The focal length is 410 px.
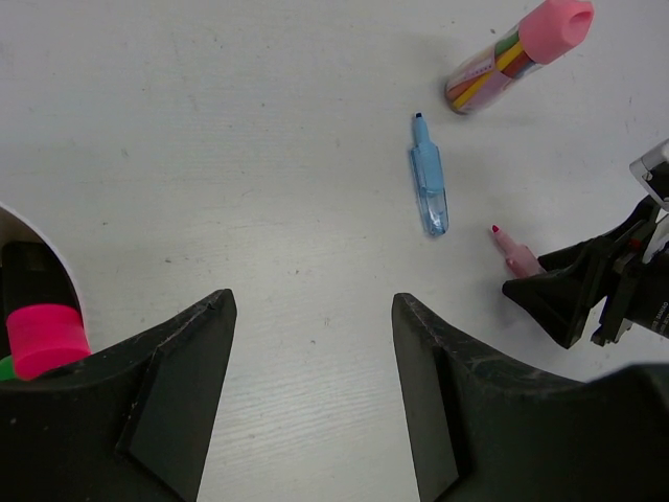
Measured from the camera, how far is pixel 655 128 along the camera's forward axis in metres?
0.545

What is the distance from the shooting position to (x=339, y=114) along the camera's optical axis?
35.7 centimetres

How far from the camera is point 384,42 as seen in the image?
38.9 centimetres

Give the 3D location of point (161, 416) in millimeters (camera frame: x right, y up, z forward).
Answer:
(-36, -35, 88)

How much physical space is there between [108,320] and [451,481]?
0.818 ft

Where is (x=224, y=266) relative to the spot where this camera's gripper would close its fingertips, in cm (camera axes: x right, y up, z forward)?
(-6.9, 0.9, 15.0)

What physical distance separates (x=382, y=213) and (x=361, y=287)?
6.8 cm

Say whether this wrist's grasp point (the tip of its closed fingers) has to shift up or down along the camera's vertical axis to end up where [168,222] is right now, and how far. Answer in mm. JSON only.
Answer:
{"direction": "up", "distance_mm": 40}

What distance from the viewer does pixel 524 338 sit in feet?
1.306

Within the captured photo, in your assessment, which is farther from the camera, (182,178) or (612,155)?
(612,155)

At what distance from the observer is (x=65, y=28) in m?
0.283

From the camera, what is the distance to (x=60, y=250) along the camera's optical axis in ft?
0.857

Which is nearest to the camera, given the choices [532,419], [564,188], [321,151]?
[532,419]

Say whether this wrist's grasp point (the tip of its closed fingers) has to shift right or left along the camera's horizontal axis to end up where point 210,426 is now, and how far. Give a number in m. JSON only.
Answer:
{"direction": "left", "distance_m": 0.030}

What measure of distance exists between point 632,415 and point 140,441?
7.8 cm

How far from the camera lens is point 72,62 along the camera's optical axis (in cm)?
28.1

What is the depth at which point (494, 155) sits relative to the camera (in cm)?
42.2

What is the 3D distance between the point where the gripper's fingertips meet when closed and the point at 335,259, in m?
0.185

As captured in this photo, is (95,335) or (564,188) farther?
(564,188)

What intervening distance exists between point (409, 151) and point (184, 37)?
0.210 meters

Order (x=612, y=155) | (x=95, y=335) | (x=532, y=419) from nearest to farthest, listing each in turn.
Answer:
(x=532, y=419) → (x=95, y=335) → (x=612, y=155)

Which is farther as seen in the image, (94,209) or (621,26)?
(621,26)

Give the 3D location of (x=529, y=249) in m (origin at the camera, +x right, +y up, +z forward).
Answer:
(0.209, 0.006, 0.420)

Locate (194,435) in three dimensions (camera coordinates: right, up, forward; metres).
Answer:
(-0.035, -0.048, 0.109)

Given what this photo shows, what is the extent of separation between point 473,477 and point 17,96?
331mm

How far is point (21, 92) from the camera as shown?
0.266m

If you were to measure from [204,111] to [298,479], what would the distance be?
0.282 m
